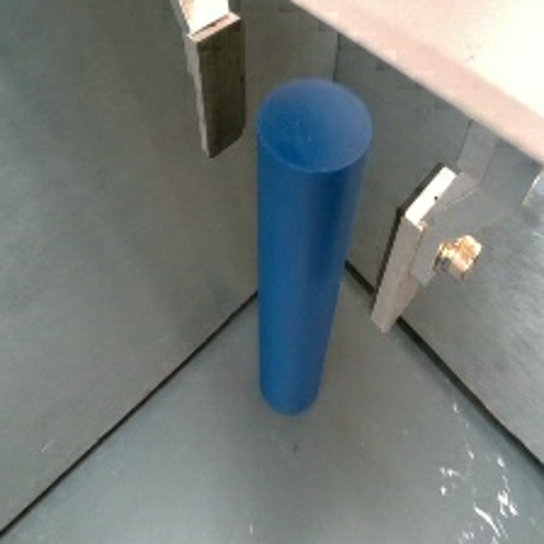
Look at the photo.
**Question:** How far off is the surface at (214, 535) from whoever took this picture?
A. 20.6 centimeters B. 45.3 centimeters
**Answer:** A

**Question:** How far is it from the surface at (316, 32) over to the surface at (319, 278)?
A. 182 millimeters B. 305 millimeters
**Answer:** A

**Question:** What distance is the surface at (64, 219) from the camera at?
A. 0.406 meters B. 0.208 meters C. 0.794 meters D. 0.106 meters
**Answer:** B

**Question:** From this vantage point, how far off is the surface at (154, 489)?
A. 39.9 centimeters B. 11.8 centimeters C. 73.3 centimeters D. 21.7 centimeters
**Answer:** D

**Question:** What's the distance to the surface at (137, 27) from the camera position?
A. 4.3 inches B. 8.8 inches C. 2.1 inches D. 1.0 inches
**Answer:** B

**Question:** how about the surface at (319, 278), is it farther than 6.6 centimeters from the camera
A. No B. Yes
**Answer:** B

